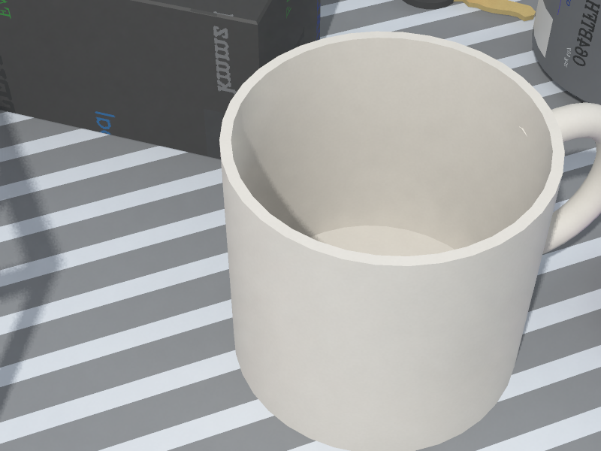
[request] Looking from the camera, how much further away is the spot at column 58, row 71 than the spot at column 173, row 379? Reply in plain English.
[reply] Estimated 0.058 m.
[request] In the actual world, the spot at column 284, row 84 is how far from the mug seen at column 396, row 188? Reply in plain English.
[reply] It comes to 0.064 m.
[request] Who's closer to the camera, the spot at column 518, row 107 or the mug seen at column 396, row 188? Reply in plain English.
[reply] That's the spot at column 518, row 107.
